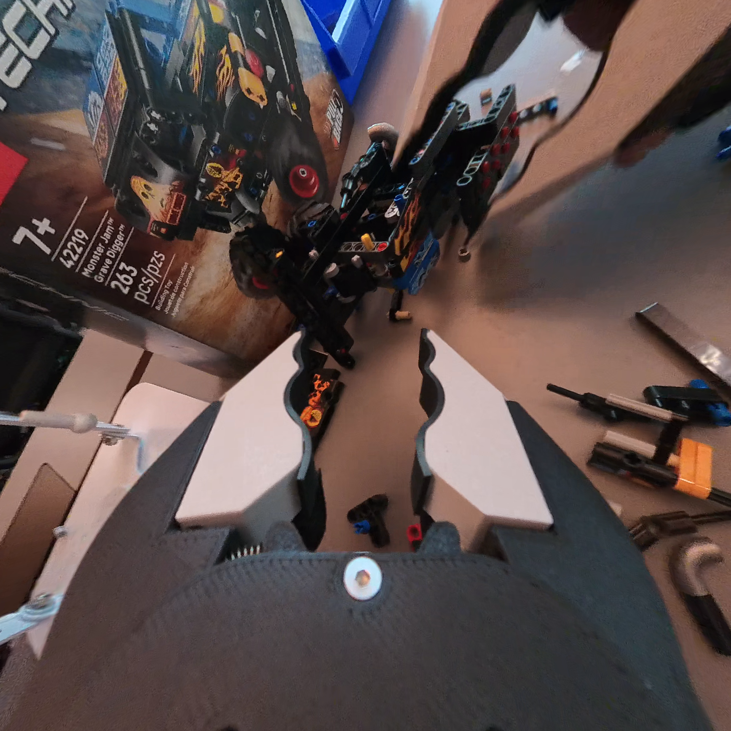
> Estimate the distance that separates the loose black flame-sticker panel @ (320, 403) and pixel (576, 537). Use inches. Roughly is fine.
around 6 inches
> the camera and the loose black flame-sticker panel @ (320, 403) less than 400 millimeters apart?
yes
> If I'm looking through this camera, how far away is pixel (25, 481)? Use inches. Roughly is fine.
around 14 inches
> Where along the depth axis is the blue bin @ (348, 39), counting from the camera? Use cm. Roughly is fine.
around 26 centimeters
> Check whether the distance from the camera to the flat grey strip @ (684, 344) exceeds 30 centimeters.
no
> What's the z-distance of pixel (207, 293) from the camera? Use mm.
around 173 millimeters
